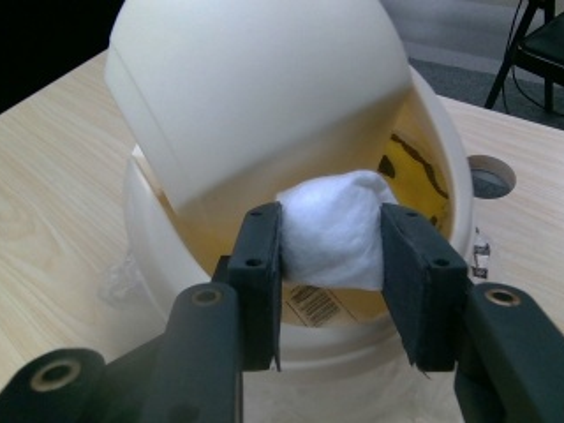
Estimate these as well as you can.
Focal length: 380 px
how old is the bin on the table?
can't tell from a photo
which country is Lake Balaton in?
Hungary
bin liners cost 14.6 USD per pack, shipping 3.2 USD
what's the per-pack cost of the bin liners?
The bin liners cost 14.6 USD per pack.
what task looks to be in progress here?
The gripper seems to be dropping a soft wad into an open bin, or lifting it out.
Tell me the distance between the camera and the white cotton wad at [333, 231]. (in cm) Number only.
9.6
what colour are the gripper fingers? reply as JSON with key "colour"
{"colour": "black"}
